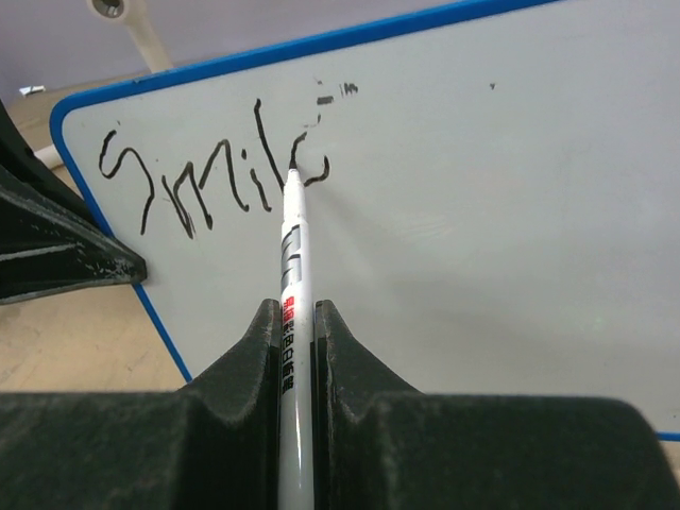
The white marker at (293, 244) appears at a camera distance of 16 cm.
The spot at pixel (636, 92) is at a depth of 15 cm.
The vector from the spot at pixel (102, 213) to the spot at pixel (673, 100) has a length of 23 cm.
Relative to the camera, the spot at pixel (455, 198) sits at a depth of 18 cm.
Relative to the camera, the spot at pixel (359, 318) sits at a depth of 22 cm.
